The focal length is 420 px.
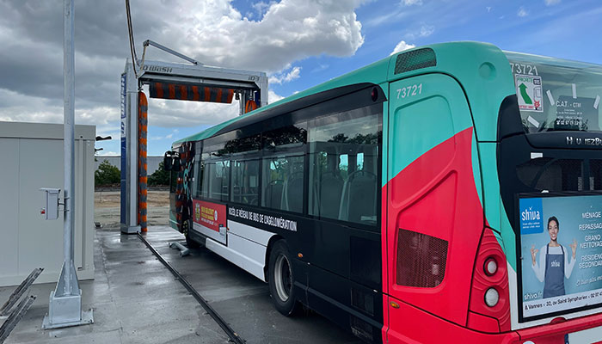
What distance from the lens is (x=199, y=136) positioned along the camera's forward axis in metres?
10.2

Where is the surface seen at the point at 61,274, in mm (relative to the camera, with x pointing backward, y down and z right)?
(-5547, 1362, -3174)

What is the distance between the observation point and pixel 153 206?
27.2 m

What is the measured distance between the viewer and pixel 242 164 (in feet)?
23.4

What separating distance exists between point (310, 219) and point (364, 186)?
119 centimetres

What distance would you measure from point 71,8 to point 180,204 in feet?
22.1

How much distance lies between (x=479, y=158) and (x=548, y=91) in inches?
36.8

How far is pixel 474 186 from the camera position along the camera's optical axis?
2812mm

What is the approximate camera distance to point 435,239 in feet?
9.96

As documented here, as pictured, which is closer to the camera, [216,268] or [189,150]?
[216,268]

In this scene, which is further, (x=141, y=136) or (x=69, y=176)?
(x=141, y=136)

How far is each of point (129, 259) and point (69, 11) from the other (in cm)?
641

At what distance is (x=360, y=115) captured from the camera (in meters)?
4.03

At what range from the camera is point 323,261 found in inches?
181

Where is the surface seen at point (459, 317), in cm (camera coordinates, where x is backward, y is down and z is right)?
(-286, 100, 108)

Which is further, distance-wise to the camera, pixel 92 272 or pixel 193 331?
pixel 92 272

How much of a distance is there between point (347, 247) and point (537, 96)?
2124mm

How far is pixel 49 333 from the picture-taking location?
5.20 m

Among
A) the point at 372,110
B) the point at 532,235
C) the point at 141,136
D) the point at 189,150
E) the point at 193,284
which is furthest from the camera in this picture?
the point at 141,136

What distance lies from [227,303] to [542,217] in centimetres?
477

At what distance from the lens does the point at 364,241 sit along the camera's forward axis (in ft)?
12.7

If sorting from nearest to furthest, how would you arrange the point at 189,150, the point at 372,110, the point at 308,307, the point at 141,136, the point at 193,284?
1. the point at 372,110
2. the point at 308,307
3. the point at 193,284
4. the point at 189,150
5. the point at 141,136

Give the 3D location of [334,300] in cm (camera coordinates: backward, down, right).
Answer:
(-438, 134, 36)
